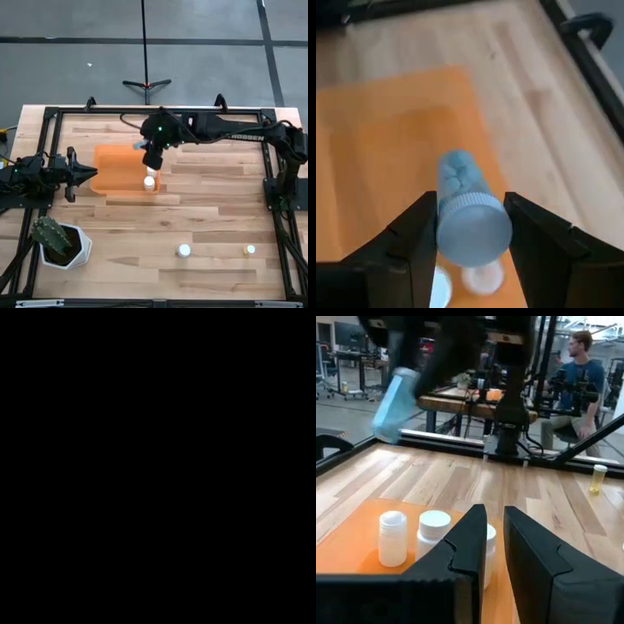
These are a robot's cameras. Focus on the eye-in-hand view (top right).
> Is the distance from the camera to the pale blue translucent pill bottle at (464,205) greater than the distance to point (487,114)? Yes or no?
No.
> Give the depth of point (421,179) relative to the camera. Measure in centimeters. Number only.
32.6
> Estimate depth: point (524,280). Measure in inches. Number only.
3.4
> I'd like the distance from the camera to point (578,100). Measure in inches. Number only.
15.5
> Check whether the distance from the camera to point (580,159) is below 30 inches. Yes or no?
Yes.
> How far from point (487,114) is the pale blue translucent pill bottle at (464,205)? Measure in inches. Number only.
11.5
